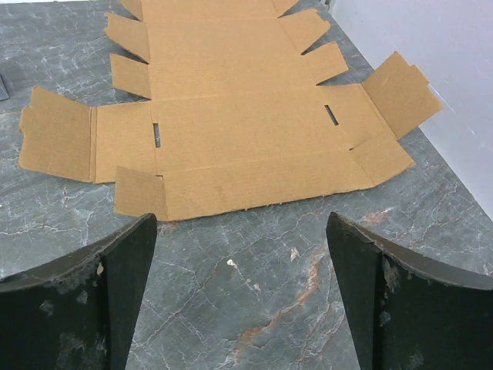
Relative to my fingers, the plain brown cardboard paper box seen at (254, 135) is on my right.
The forward offset of the plain brown cardboard paper box from the gripper's fingertips along the gripper's pointing direction is 14 cm.
